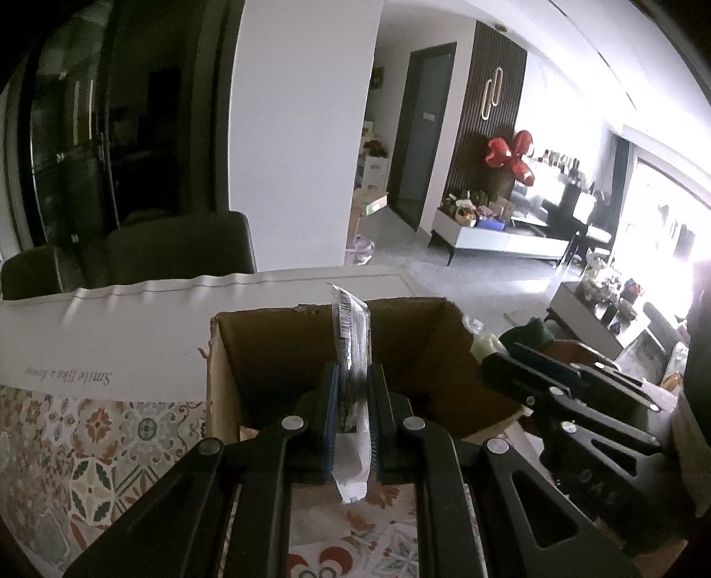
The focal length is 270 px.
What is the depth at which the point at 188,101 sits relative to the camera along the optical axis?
882 mm

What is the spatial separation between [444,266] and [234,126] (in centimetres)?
191.6

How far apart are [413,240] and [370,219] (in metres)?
0.575

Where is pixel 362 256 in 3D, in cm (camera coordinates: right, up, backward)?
(6.5, 29.3, -171.8)

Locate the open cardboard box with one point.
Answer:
(221, 369)

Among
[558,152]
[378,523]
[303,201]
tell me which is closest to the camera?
[378,523]

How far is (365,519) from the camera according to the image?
21.9cm

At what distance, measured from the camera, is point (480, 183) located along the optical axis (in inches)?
88.01

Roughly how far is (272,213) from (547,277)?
9.716 feet

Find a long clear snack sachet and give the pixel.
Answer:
(353, 338)

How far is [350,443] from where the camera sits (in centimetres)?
11.5

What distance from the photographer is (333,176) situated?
1.190 meters

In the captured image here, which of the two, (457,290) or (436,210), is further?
(436,210)

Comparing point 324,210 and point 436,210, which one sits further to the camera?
point 436,210

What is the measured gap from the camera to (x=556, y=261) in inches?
111.92

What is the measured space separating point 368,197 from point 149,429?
6.330ft

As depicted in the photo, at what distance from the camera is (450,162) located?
2.062m

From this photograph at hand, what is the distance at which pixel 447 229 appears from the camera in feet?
7.224

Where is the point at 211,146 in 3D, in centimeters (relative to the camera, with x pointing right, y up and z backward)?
(-65.1, 72.1, -99.2)
